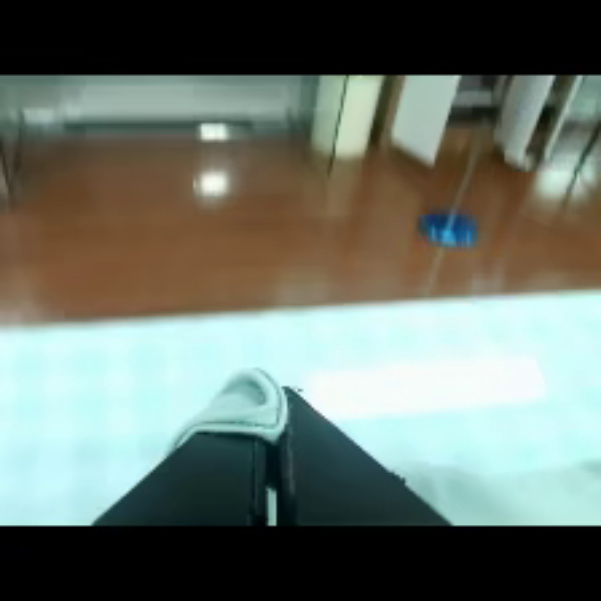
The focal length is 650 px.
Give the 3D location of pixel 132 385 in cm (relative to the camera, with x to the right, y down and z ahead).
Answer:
(-19.4, 9.8, 84.9)

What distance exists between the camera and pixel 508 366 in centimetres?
94.9

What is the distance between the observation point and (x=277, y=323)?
0.970 meters

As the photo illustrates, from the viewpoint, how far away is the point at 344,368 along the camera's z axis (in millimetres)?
910

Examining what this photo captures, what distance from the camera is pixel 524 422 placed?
86.7 centimetres

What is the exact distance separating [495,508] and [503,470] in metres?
0.060

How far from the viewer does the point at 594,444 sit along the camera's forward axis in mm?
852

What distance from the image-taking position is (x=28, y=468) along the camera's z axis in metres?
0.740

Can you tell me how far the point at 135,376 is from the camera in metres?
0.860

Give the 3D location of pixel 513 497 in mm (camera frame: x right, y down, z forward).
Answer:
(281, 225, 775)

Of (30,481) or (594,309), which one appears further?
(594,309)

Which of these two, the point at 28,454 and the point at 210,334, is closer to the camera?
the point at 28,454

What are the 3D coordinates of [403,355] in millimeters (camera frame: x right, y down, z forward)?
(181, 65, 942)

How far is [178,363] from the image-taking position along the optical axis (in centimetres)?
88.6

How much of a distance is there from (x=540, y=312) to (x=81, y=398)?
2.381 feet

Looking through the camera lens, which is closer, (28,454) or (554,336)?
(28,454)

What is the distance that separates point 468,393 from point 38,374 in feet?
1.912

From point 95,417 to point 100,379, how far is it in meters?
0.064

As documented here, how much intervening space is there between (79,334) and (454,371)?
1.768ft

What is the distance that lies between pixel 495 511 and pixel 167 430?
404 mm

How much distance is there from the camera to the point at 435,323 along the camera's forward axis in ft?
3.299
